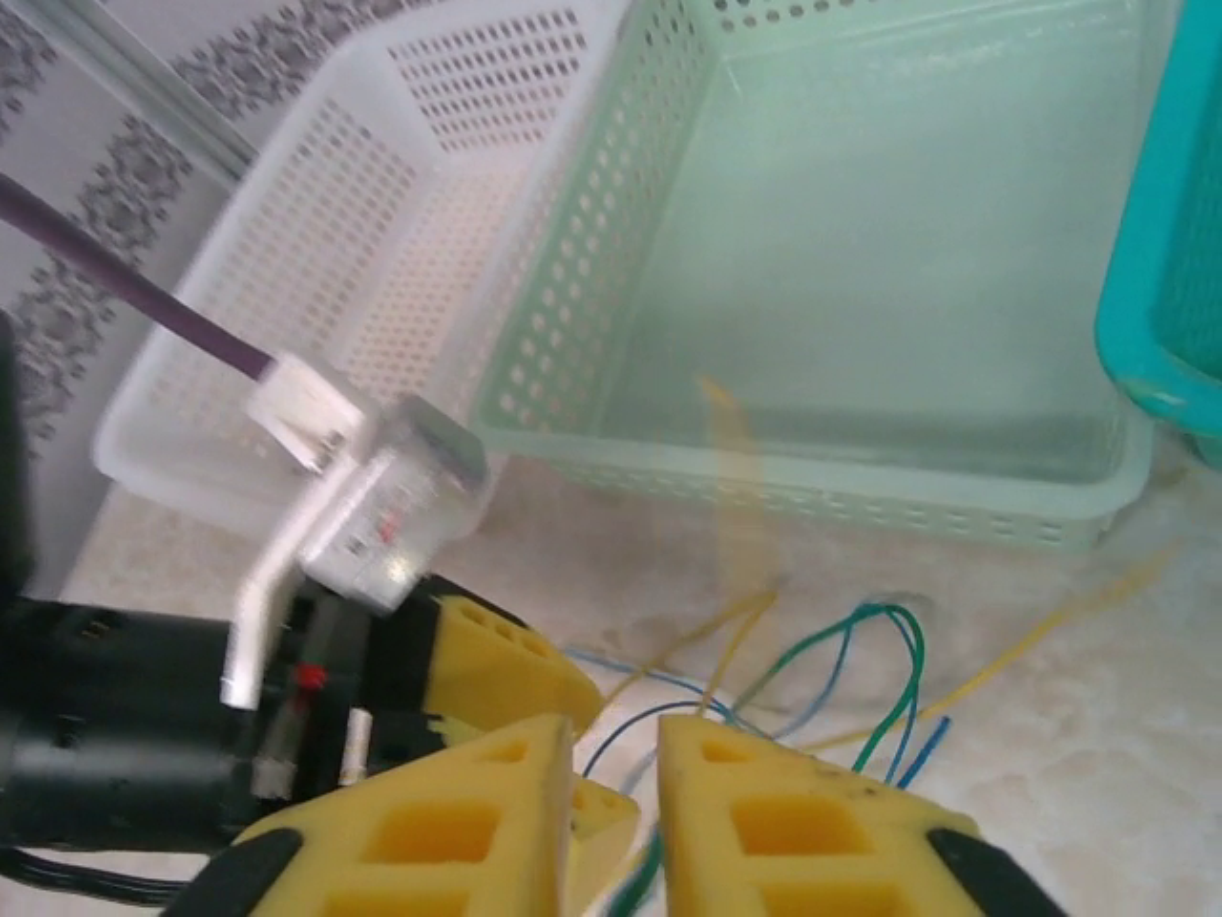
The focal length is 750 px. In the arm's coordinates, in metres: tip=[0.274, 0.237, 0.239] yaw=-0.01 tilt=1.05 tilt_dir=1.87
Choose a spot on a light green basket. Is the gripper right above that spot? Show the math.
Light green basket: pixel (842, 211)
Where the gripper would land: (911, 844)
Offset right in the image: about 0.026 m (measured parallel to the ground, though from here the point appears left of the landing spot)
Offset up in the image: about 0.296 m
Image right, in the arm's axes = (cos(yaw), sin(yaw)) = (cos(-0.01), sin(-0.01)) = (1.000, -0.010)
Image up, in the arm's axes = (-sin(yaw), cos(yaw)) = (0.010, 1.000)
Move = offset right * image right + offset up * image up = 0.026 * (1.000, -0.010) + 0.296 * (0.010, 1.000) = (0.029, 0.296) m
Goal = tip + move = (0.274, 0.237) + (0.029, 0.296) = (0.303, 0.533) m
Distance to move = sqrt(0.029^2 + 0.296^2) = 0.297 m
Lined up (within 0.02 m)? 0.297 >= 0.02, so no
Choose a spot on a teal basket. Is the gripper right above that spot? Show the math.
Teal basket: pixel (1159, 306)
Where the gripper would land: (911, 844)
Offset right in the image: about 0.106 m
Offset up in the image: about 0.121 m
Image right, in the arm's axes = (cos(yaw), sin(yaw)) = (cos(-0.01), sin(-0.01)) = (1.000, -0.010)
Image up, in the arm's axes = (-sin(yaw), cos(yaw)) = (0.010, 1.000)
Move = offset right * image right + offset up * image up = 0.106 * (1.000, -0.010) + 0.121 * (0.010, 1.000) = (0.107, 0.120) m
Goal = tip + move = (0.274, 0.237) + (0.107, 0.120) = (0.381, 0.357) m
Distance to move = sqrt(0.107^2 + 0.120^2) = 0.161 m
Lined up (within 0.02 m)? 0.161 >= 0.02, so no
